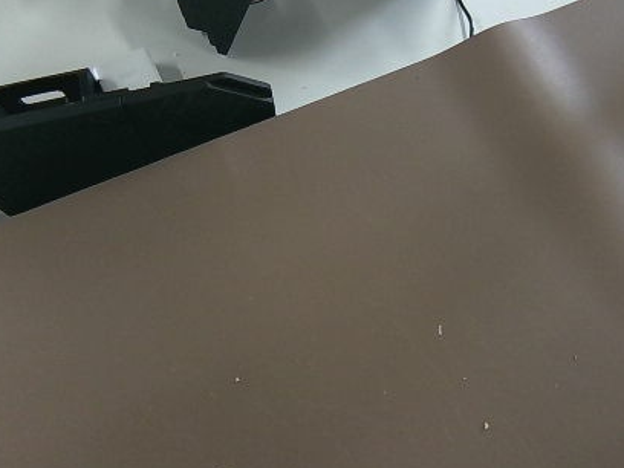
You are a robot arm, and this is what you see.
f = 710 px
distance from camera to pixel column 51, row 332 ... 20.2 inches
lens-to-pixel column 23, row 247 distance ... 21.0 inches
depth reading for pixel column 60, row 201 ... 21.4 inches
pixel column 224, row 173 distance from lens ... 21.5 inches
pixel column 355, row 144 z-depth ... 21.7 inches
pixel column 413, row 222 ↔ pixel column 224, row 173 distance ... 5.9 inches
pixel column 271, row 427 range from camera ... 19.3 inches
